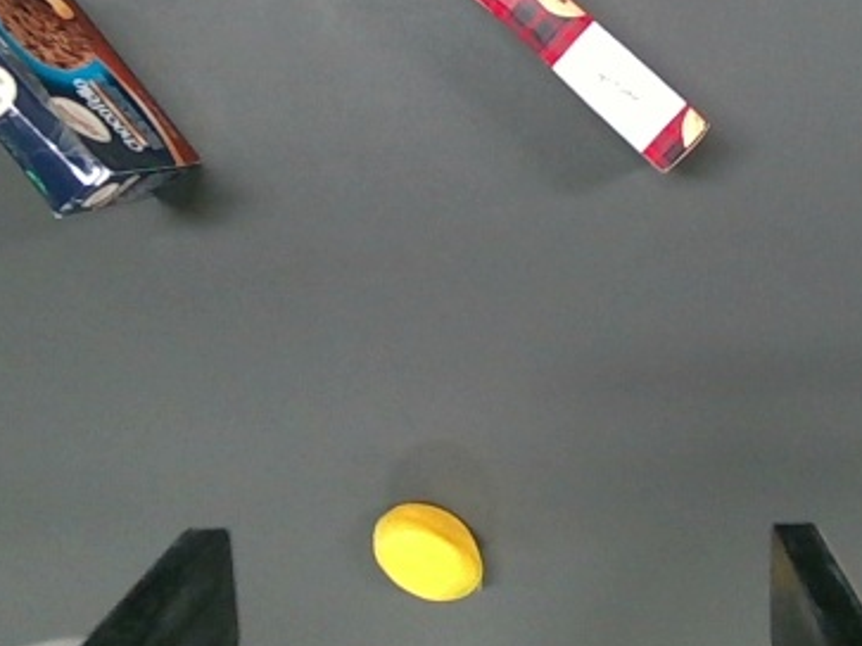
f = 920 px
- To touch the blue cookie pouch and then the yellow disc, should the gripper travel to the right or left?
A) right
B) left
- A
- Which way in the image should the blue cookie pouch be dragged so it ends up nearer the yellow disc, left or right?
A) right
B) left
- A
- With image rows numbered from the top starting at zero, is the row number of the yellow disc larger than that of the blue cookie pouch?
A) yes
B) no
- A
